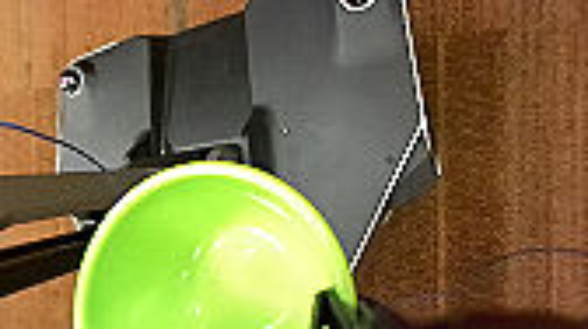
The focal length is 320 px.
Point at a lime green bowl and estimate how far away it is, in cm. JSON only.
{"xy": [215, 253], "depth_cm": 17.1}
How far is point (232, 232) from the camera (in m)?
0.17
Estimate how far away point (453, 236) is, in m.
0.65
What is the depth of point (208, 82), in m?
0.53
